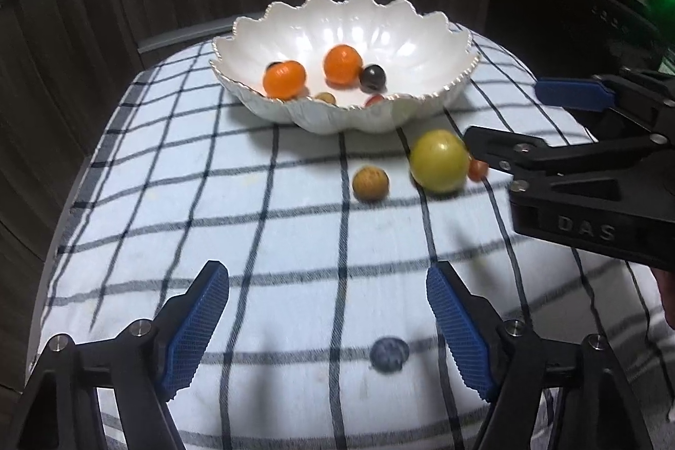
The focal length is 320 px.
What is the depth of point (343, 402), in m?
0.142
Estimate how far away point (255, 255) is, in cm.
21.1
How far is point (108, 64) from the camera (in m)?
0.700
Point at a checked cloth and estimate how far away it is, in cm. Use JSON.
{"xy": [286, 410], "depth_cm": 13.9}
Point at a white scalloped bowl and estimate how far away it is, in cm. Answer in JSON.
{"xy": [429, 63], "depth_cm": 34.8}
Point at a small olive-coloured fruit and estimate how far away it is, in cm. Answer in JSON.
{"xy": [372, 186], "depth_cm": 22.6}
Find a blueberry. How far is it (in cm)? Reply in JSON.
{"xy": [372, 79], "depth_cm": 31.3}
